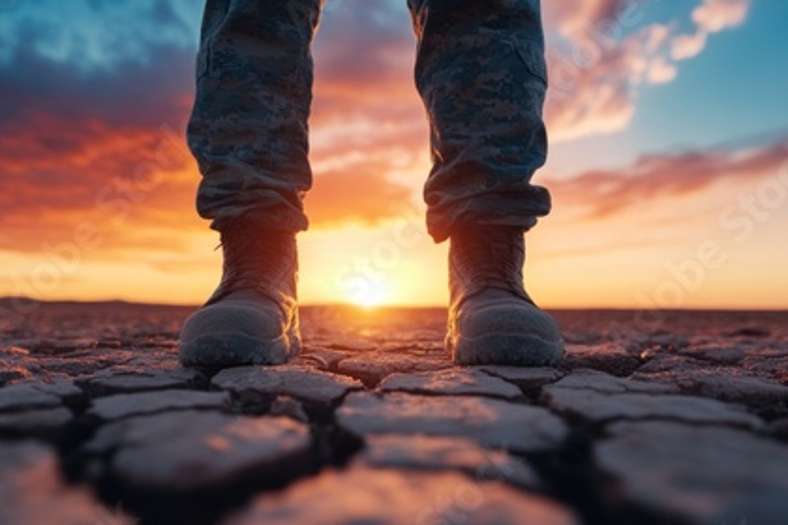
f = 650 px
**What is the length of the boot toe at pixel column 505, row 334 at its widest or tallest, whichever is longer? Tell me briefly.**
I'd say 11.3 cm.

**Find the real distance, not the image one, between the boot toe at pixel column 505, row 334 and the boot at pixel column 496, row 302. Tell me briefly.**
Looks like 4.6 cm.

